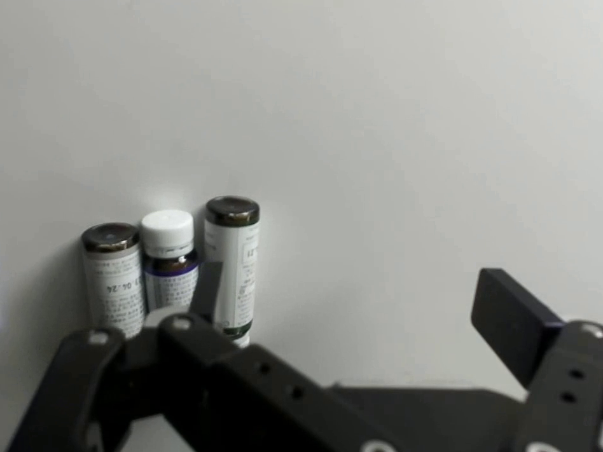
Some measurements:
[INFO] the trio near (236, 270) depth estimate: 20.0 cm
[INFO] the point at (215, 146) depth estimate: 19.8 cm
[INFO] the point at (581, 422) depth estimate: 8.1 cm
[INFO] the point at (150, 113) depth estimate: 18.6 cm
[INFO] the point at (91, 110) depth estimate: 17.8 cm
